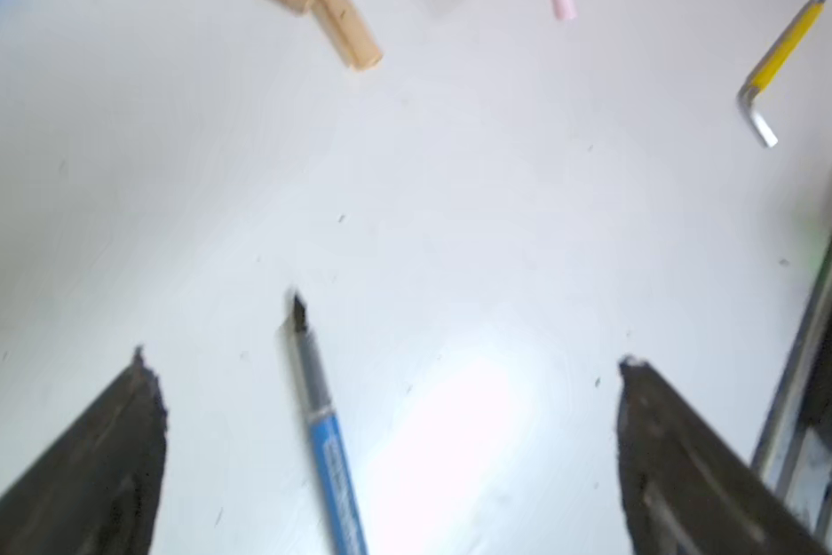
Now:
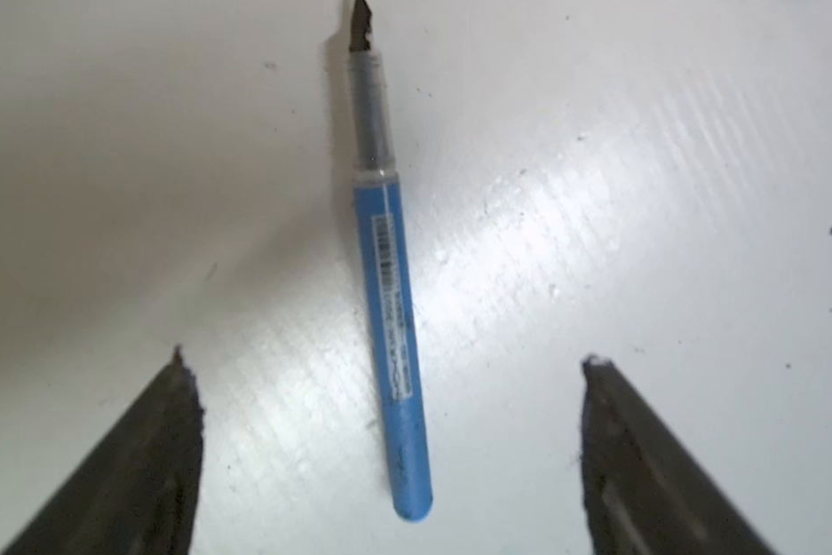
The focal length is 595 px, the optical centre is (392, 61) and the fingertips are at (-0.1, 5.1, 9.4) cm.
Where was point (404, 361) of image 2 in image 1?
[358, 545]
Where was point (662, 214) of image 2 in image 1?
[496, 396]
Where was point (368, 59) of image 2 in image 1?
[307, 335]
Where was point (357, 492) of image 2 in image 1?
out of view
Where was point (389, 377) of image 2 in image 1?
out of view
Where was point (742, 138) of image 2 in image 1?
[527, 335]
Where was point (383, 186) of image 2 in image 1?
[326, 420]
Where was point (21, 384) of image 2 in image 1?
out of view
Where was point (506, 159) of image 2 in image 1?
[394, 382]
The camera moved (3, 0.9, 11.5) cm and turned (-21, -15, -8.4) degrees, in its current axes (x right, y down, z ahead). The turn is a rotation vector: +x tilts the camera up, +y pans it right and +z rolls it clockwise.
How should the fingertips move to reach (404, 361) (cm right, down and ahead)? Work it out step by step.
Same point in image 1: (358, 545)
Lens distortion: small, but non-square pixels can throw off triangulation
Depth by eye ~ 14.6 cm
Right of the camera ~ 0.3 cm
Down from the camera ~ 6.9 cm
From the fingertips = (right, down, depth) - fingertips = (0.3, 6.9, 14.6) - (-0.1, 5.1, 9.4) = (0.4, 1.8, 5.2) cm
If I closed now, would that point be between the fingertips? no
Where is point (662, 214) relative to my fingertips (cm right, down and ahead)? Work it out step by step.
Same point in image 1: (496, 396)
Lens distortion: small, but non-square pixels can throw off triangulation
Depth by eye ~ 17.0 cm
Right of the camera ~ 7.7 cm
Down from the camera ~ 4.1 cm
From the fingertips = (right, down, depth) - fingertips = (7.7, 4.1, 17.0) - (-0.1, 5.1, 9.4) = (7.8, -1.0, 7.6) cm
If I closed now, would that point be between the fingertips? no
